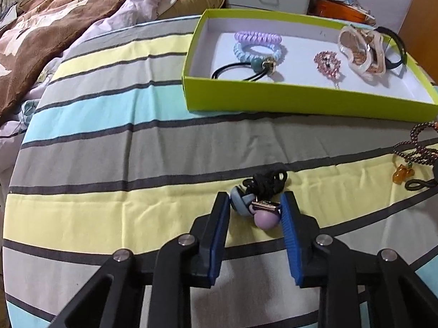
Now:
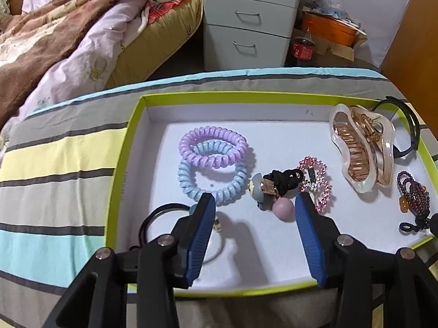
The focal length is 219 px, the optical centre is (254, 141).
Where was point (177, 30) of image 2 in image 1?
[203, 7]
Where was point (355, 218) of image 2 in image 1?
[362, 90]
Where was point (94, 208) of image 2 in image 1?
[162, 71]
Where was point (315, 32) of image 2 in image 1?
[328, 16]
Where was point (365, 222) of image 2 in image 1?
hidden
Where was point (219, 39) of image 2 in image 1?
hidden
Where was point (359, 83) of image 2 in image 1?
hidden
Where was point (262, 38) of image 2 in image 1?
hidden
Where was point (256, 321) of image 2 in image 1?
[295, 138]
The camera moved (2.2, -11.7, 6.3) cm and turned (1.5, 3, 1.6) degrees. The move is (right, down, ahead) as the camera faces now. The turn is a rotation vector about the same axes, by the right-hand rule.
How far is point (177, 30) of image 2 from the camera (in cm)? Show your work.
Same point in image 1: (203, 7)
Lens distortion: too large to triangulate
Estimated depth: about 70.8 cm
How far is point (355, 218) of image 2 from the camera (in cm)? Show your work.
Same point in image 1: (362, 90)
Lens distortion: too large to triangulate
Estimated depth: about 16.0 cm
